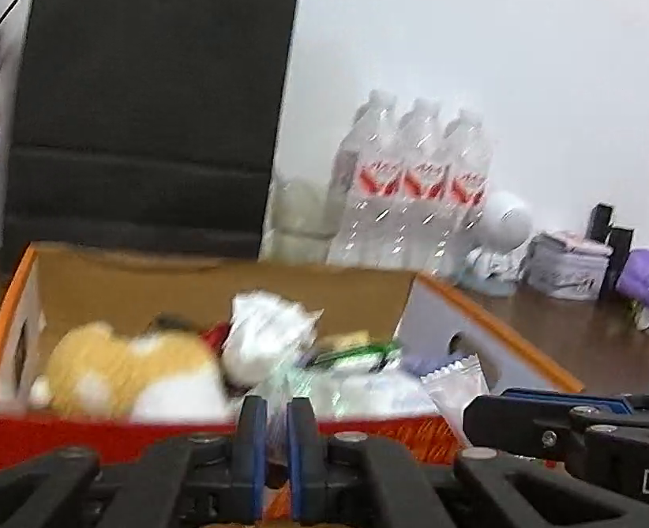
Question: Measure the point at (286, 209) to the point at (553, 36), straight line. Give it in m. Number only.
Answer: 0.466

Question: From this vantage point, how far off is the point at (269, 73) in m? Number only.
Answer: 0.535

Question: Depth to the point at (346, 20), please. Give it in m. Number only.
Answer: 0.661

Question: depth of the point at (553, 36)
Give it in m. Number only.
Answer: 0.758

